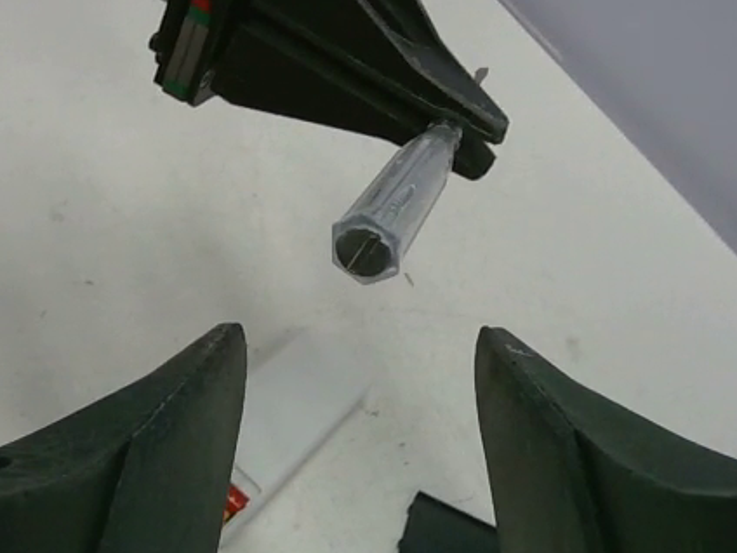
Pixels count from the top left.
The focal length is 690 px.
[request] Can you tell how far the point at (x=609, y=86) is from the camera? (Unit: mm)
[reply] 766
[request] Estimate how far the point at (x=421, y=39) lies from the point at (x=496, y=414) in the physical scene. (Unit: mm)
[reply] 119
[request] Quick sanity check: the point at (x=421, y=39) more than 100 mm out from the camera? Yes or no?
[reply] yes
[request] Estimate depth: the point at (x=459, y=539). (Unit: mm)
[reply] 368
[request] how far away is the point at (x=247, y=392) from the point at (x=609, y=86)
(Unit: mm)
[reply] 584
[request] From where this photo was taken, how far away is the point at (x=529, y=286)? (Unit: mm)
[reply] 519
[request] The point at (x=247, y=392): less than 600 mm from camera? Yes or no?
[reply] yes
